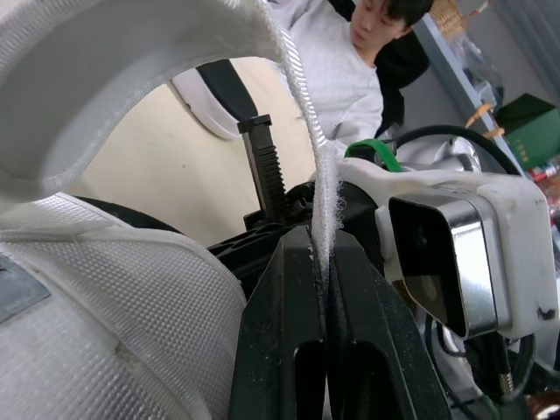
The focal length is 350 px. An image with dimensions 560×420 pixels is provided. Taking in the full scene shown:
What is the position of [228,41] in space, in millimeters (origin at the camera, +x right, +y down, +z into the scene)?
(-13, -42, 85)

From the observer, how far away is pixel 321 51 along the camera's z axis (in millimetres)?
1008

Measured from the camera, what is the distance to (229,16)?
7.4 cm

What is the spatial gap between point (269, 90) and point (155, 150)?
0.32 m

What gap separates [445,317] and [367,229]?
0.155ft

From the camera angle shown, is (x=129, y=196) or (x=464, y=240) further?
(x=129, y=196)

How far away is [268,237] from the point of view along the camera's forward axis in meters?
0.14

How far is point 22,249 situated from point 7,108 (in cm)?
3.3

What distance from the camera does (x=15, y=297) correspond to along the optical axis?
68mm

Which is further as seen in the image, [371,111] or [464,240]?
[371,111]

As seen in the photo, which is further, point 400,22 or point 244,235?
point 400,22

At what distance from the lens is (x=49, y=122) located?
0.285 feet

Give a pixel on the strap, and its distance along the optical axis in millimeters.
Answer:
(326, 174), 79 millimeters

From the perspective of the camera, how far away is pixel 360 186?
15.2 centimetres

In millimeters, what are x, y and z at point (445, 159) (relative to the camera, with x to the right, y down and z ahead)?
(79, -24, 165)

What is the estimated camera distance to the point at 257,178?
0.562 feet

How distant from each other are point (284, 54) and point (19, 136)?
0.226ft

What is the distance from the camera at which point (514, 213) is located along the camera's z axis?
0.09 meters
